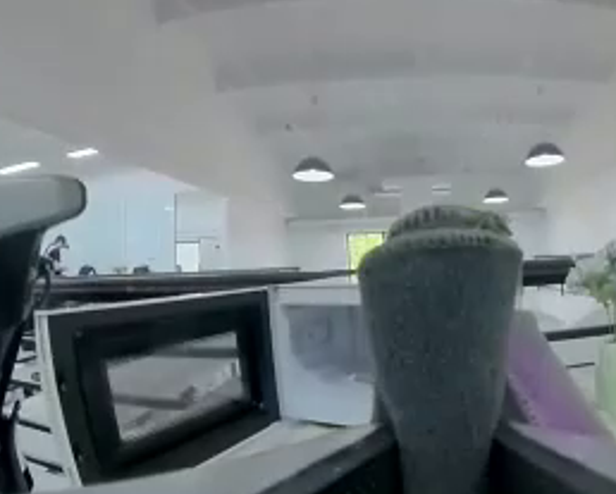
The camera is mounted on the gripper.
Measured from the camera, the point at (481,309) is 0.08 m away.
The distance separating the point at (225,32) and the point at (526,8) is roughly 3.27 m.
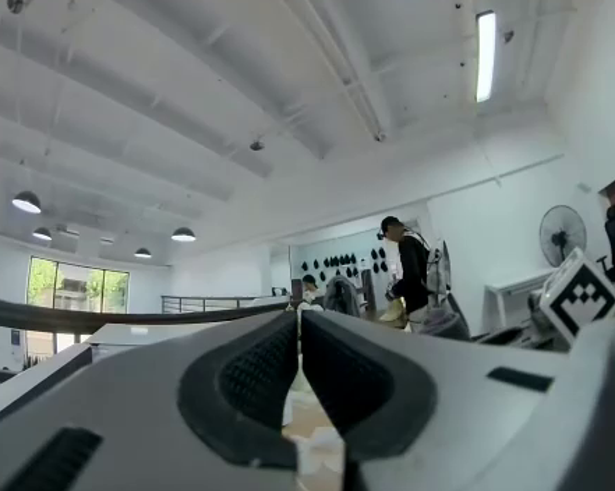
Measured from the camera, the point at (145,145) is 2.87 m away.
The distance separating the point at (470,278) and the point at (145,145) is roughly 5.66 m.
